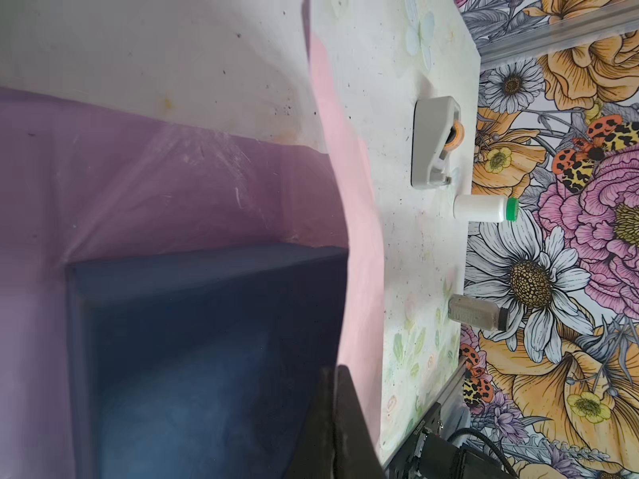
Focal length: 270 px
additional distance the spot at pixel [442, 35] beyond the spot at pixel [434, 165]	2.3 inches
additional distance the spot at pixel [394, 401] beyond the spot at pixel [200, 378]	11.9 inches
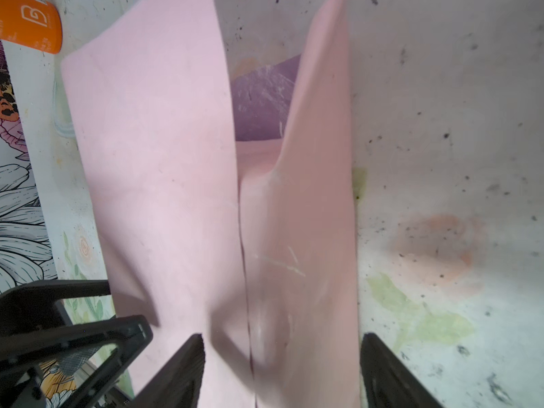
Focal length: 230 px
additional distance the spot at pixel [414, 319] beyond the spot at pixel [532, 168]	1.2 inches
